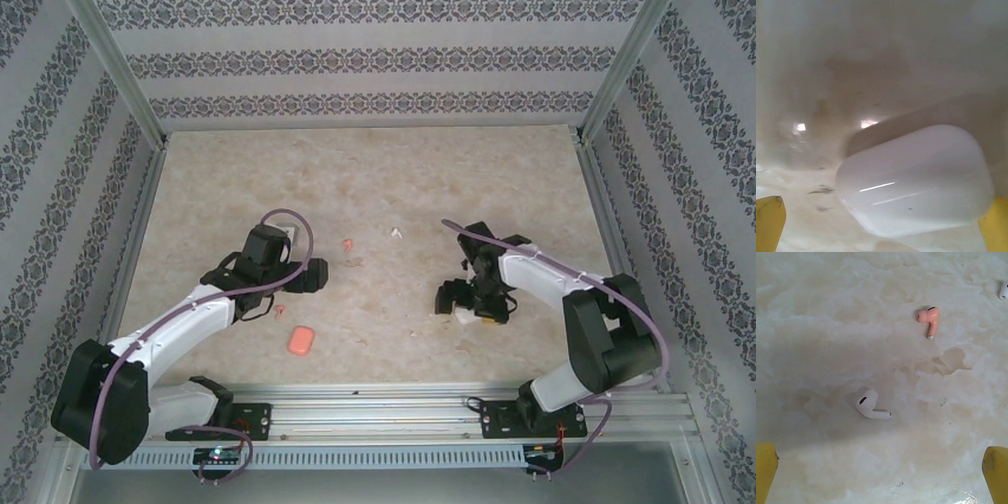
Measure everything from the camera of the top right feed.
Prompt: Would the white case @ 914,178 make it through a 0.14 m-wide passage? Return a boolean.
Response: true

